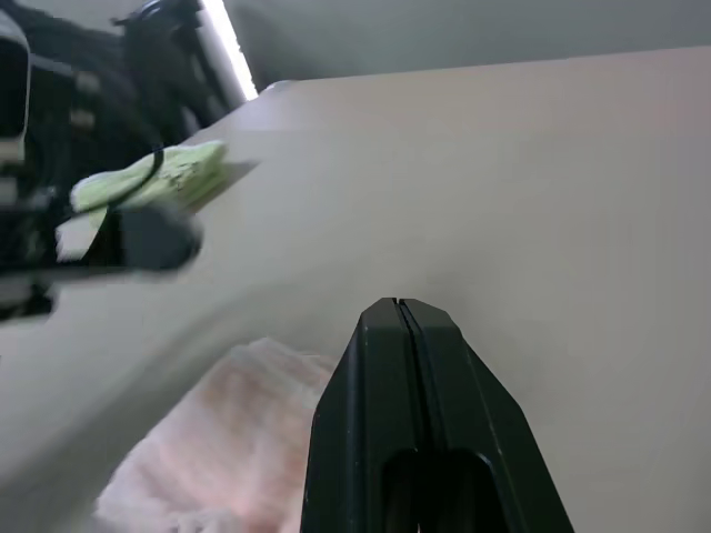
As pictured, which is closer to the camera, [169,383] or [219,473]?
[219,473]

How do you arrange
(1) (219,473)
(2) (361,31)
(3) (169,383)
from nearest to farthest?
(1) (219,473) < (3) (169,383) < (2) (361,31)

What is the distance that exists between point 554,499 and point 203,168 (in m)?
0.514

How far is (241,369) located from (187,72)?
0.810m

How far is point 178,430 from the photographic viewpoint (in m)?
0.221

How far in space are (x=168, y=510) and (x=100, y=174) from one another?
0.460 metres

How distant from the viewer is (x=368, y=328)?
0.253ft

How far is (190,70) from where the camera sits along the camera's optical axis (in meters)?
0.872

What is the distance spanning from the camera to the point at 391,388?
0.213 feet

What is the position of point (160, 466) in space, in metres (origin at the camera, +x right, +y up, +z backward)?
(-0.093, -0.096, -0.208)

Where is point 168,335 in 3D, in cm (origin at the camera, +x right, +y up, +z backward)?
(-13.6, -5.0, -31.8)

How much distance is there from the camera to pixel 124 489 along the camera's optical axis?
204 mm

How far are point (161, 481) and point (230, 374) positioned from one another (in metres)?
0.063

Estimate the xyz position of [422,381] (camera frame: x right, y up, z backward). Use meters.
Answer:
(0.011, -0.018, -0.067)

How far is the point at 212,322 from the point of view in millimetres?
315

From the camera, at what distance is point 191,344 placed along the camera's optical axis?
0.994 feet

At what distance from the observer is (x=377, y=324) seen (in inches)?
3.08

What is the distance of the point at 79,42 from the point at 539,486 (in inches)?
40.38

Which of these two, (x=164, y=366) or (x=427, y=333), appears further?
(x=164, y=366)

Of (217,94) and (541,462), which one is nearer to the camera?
(541,462)

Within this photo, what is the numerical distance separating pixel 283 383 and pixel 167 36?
0.855 meters

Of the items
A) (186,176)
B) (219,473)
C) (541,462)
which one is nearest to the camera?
(541,462)

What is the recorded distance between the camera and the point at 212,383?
0.807ft
